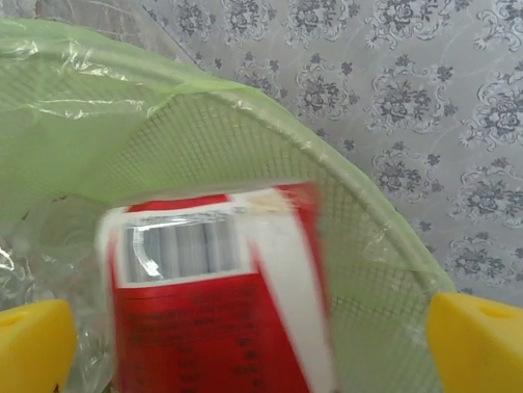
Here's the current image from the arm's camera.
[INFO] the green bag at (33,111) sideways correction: left 6.7 cm
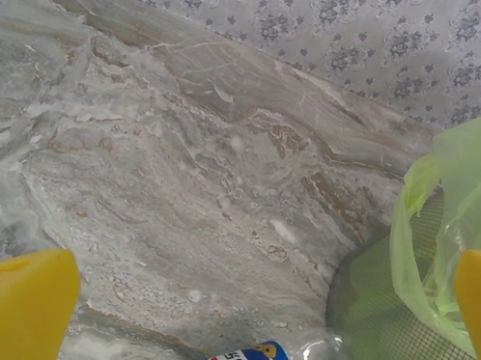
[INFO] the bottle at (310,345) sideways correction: right 4.2 cm
